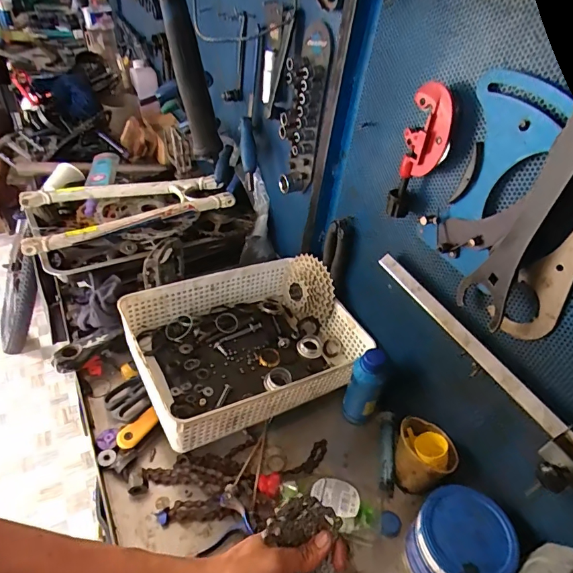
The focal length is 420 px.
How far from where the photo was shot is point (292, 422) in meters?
0.66

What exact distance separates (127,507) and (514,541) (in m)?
0.47

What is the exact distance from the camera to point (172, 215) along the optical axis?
2.657 ft

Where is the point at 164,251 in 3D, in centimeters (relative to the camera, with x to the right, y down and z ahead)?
(-20.1, -5.8, 69.7)

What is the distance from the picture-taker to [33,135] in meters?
1.20

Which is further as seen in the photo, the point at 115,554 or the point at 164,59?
the point at 164,59

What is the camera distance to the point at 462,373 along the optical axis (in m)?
0.54

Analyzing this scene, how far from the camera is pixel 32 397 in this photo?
1533 mm

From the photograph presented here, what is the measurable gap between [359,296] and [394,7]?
0.38 metres

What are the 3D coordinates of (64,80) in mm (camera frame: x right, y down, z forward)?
(-586, -545, 1121)

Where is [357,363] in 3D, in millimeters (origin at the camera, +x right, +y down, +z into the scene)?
(100, 108, 598)

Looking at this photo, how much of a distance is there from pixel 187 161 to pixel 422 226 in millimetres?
609

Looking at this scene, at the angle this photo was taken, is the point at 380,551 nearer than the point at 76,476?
Yes

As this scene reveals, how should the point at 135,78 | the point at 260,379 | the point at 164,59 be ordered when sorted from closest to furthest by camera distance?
the point at 260,379, the point at 164,59, the point at 135,78

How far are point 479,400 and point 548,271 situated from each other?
0.679 feet

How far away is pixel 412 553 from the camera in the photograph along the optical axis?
1.690 feet

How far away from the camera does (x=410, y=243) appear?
1.766ft

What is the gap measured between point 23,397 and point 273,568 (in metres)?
1.49

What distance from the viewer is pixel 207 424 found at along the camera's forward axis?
53.0cm

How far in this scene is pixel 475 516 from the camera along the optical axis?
0.49 metres

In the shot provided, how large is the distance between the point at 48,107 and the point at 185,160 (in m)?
0.61

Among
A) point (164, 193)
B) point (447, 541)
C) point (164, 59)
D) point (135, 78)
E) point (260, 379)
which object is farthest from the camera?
point (135, 78)

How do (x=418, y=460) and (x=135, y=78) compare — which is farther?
(x=135, y=78)
